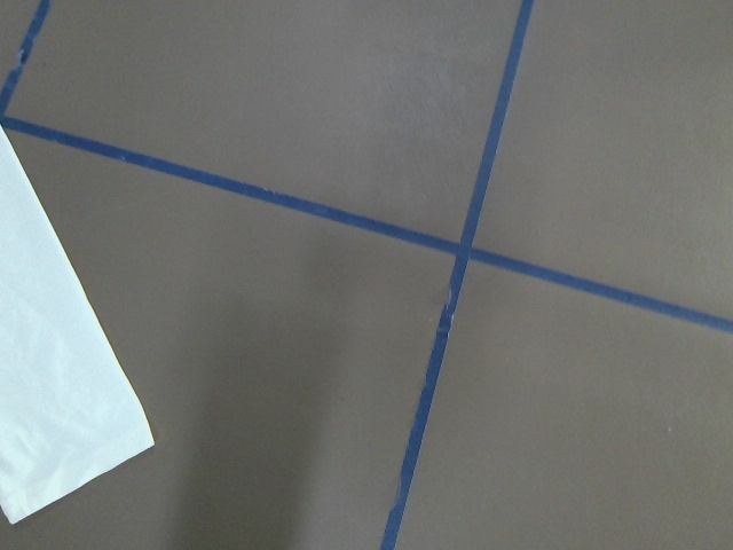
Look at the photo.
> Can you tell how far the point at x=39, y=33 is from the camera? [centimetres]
45.1
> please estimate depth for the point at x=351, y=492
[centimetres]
39.7
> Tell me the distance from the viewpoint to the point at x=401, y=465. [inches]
15.8
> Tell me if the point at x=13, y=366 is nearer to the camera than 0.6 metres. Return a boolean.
true
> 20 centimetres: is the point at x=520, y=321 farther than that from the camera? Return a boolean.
true
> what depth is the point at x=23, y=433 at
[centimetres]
39.7
